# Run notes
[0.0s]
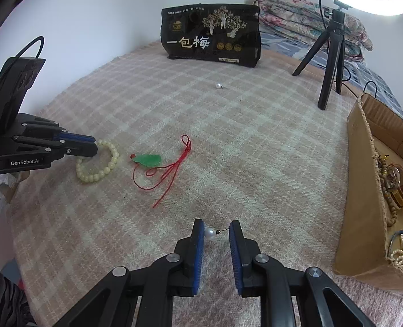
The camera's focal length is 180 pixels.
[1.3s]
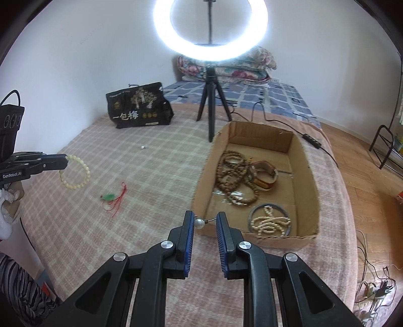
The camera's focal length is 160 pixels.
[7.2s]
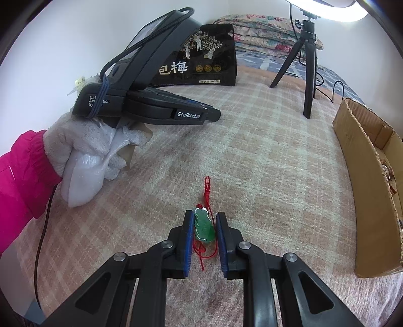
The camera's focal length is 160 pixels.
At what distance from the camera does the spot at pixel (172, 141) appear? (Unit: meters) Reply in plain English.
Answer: Looks like 0.190 m.
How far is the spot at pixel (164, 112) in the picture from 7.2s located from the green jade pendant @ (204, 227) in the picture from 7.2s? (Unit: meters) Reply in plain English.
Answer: 0.094 m
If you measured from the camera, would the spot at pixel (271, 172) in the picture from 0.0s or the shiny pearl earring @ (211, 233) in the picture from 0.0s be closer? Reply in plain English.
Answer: The shiny pearl earring @ (211, 233) in the picture from 0.0s is nearer.
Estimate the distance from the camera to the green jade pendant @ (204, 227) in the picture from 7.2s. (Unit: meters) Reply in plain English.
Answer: 0.117 m or so.
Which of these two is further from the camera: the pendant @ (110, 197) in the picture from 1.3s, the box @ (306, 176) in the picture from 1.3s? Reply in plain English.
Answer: I think the pendant.
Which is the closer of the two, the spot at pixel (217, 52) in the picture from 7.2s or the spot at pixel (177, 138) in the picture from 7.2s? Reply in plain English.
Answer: It looks like the spot at pixel (177, 138) in the picture from 7.2s is nearer.
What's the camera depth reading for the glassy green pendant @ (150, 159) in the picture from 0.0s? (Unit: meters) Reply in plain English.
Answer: Roughly 0.174 m from the viewpoint.
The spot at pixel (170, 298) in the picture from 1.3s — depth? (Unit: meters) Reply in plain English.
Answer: Roughly 0.152 m.
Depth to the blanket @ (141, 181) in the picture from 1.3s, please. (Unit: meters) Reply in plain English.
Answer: Looks like 0.305 m.
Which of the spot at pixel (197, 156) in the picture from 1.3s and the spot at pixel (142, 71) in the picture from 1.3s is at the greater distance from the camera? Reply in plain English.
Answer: The spot at pixel (142, 71) in the picture from 1.3s lies farther out.
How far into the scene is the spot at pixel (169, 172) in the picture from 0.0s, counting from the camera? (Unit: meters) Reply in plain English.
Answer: Close to 0.162 m.
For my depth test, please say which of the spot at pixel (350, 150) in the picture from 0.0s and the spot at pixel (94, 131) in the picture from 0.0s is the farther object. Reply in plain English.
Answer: The spot at pixel (94, 131) in the picture from 0.0s is the more distant one.
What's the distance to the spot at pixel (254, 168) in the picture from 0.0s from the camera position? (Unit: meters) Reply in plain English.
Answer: Approximately 0.161 m.
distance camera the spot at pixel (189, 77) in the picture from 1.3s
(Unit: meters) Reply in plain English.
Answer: About 1.069 m from the camera.
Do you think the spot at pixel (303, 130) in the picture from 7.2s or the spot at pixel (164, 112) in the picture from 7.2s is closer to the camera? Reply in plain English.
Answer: The nearer one is the spot at pixel (164, 112) in the picture from 7.2s.
